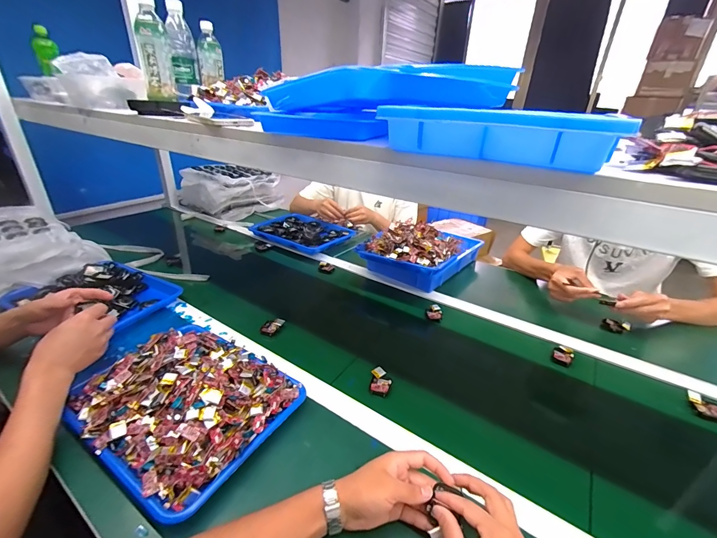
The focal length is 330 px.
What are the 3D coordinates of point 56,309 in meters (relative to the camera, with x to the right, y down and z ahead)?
(-0.537, 0.072, 0.596)

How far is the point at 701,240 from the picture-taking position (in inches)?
10.31

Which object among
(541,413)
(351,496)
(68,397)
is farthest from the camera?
(541,413)

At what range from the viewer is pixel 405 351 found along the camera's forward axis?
3.357 feet

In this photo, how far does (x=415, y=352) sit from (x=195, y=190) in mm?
1065

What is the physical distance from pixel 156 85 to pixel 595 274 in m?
1.243

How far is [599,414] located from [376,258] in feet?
2.361

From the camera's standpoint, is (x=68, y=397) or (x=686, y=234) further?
(x=68, y=397)

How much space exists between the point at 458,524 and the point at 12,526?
507 millimetres

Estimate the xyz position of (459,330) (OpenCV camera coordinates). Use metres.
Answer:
(0.234, 0.141, 0.773)

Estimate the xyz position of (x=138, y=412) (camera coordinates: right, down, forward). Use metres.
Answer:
(-0.320, 0.208, 0.487)

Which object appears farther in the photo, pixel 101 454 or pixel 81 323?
pixel 81 323

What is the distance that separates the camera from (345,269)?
1.002 m

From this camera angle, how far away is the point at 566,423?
944 mm

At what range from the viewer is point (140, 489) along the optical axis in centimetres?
41.2

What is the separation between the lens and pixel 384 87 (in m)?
0.376

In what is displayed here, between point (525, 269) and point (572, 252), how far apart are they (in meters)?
0.171

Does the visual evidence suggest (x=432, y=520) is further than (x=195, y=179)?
No

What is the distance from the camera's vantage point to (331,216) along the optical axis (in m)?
1.182

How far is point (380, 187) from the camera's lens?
0.385 m

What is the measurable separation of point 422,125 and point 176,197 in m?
1.432

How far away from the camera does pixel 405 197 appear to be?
385 millimetres

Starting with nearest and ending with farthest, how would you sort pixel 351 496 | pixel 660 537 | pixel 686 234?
1. pixel 686 234
2. pixel 351 496
3. pixel 660 537
